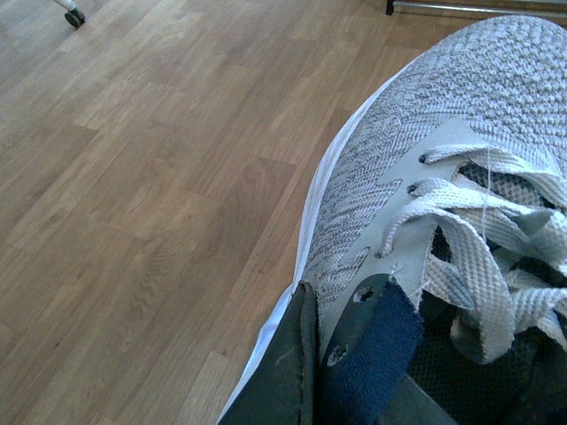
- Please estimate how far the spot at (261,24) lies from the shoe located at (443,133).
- ~105.3 cm.
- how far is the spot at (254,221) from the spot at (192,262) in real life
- ~14.0 cm.
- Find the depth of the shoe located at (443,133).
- ~11.5 cm.
